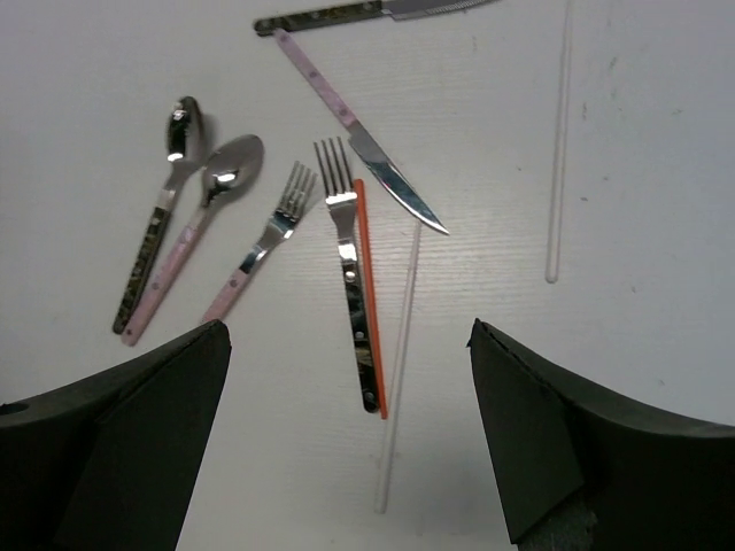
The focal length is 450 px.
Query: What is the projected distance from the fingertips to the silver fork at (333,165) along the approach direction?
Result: roughly 22.7cm
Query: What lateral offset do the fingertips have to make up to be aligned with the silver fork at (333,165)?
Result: left by 2.4cm
